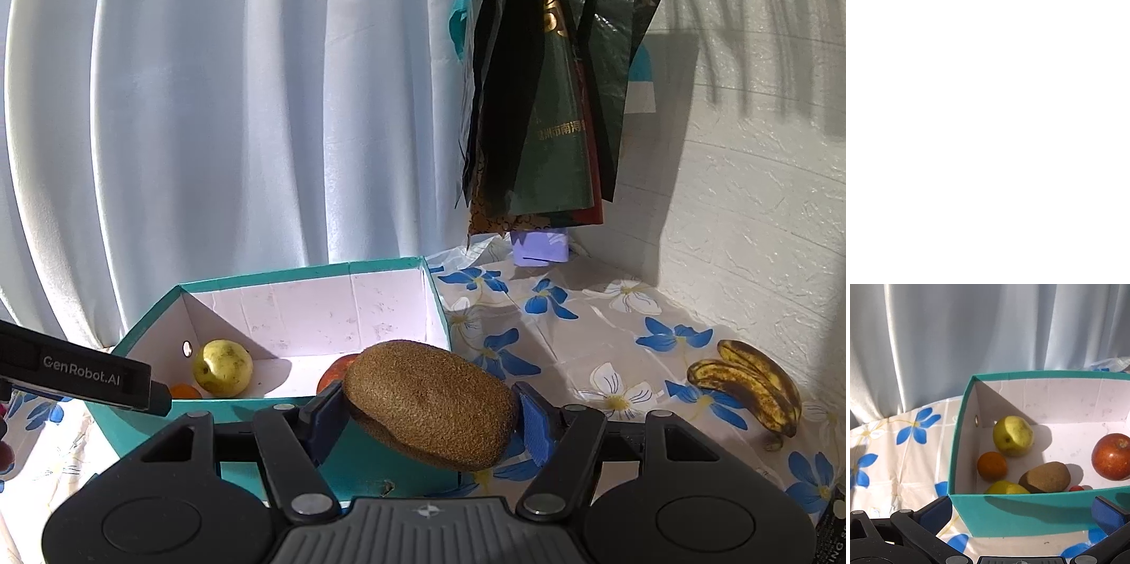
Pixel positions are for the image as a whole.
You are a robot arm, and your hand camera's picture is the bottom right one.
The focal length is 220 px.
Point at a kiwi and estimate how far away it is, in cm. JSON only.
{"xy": [1045, 477], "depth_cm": 27.0}
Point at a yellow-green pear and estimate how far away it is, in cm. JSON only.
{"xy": [1012, 435], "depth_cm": 30.1}
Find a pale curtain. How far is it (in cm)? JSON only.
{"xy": [932, 325], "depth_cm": 32.7}
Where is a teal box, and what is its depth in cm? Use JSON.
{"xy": [1049, 511], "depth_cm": 19.7}
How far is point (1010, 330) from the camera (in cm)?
41.2
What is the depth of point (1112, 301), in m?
0.408
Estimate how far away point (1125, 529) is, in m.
0.076
